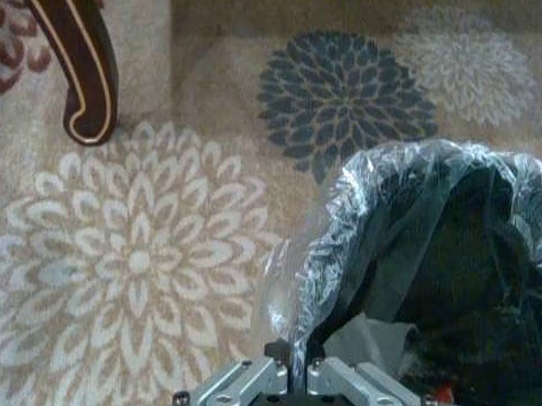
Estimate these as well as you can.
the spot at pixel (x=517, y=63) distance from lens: 89.2cm.
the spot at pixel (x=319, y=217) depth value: 19.6cm.
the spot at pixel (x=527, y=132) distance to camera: 78.3cm.
